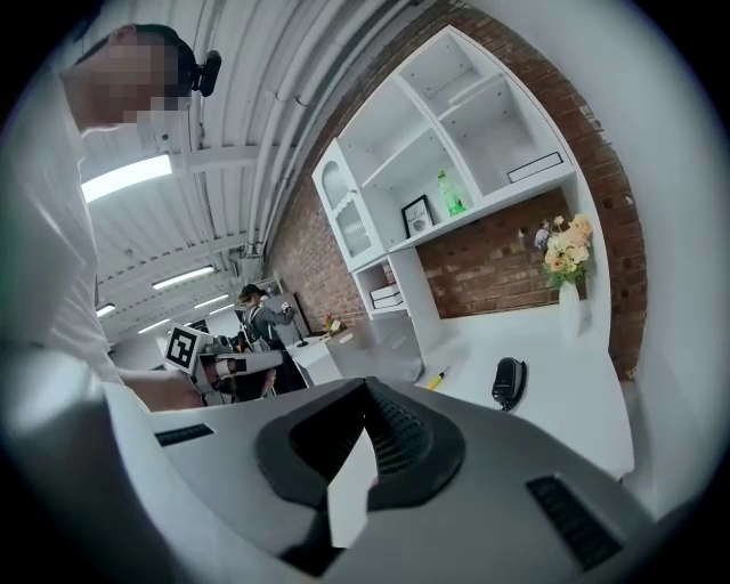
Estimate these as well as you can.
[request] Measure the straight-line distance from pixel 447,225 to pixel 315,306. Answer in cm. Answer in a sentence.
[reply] The estimated distance from pixel 315,306 to pixel 447,225 is 208.0cm.
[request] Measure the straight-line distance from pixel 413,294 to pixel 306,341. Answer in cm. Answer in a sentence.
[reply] The estimated distance from pixel 306,341 to pixel 413,294 is 170.9cm.
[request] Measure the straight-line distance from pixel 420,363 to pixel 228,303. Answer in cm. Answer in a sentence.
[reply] The estimated distance from pixel 228,303 to pixel 420,363 is 488.4cm.
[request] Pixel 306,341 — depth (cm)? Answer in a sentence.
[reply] The camera is separated from pixel 306,341 by 207.1cm.
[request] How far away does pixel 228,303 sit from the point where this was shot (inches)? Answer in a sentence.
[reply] The depth of pixel 228,303 is 149.2in.
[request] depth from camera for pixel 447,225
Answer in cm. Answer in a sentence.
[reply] From the viewpoint of this photo, pixel 447,225 is 53.4cm away.
